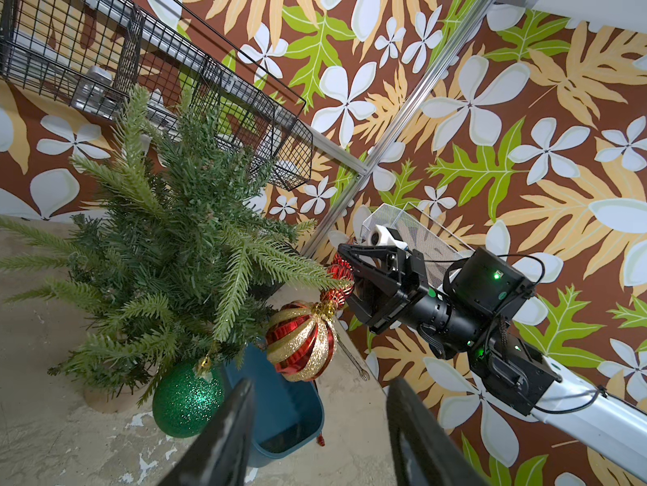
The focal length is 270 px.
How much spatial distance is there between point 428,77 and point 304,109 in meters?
0.431

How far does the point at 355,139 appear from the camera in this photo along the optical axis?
32.89 inches

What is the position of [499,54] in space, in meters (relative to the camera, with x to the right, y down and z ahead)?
(0.472, -0.472, 0.723)

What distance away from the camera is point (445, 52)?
2.619ft

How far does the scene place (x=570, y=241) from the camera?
0.588m

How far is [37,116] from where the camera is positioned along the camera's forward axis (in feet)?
1.403

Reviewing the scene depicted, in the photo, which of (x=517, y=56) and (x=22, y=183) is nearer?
(x=22, y=183)

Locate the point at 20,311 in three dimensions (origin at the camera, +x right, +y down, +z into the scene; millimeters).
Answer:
(-434, 91, 386)

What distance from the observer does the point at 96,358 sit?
0.698 ft

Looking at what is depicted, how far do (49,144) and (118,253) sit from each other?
33.5cm

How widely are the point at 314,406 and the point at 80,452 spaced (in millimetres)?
340

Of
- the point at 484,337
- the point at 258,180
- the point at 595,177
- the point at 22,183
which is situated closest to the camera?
the point at 258,180

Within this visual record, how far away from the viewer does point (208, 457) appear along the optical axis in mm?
61

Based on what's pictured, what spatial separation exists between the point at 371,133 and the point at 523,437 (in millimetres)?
822

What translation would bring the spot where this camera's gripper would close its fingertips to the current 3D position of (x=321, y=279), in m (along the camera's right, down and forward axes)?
(-0.001, -0.017, 0.163)

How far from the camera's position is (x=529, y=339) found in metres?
0.615

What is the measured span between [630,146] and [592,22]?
28.9cm

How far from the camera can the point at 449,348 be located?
13.46 inches

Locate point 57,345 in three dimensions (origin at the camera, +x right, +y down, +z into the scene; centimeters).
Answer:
(-37.8, 13.6, 38.4)

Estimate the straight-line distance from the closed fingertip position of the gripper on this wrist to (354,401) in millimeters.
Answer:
651

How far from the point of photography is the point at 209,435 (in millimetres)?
68

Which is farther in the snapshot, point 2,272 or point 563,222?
point 563,222

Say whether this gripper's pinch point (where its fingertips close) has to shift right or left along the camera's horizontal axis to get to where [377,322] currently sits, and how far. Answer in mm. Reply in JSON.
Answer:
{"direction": "right", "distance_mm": 66}

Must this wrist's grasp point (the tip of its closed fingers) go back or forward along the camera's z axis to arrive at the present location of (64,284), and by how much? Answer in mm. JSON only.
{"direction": "forward", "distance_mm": 86}

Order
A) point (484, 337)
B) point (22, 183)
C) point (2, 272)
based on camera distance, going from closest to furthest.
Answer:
point (484, 337)
point (2, 272)
point (22, 183)

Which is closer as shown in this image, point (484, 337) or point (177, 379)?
point (177, 379)

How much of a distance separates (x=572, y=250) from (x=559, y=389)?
16.83 inches
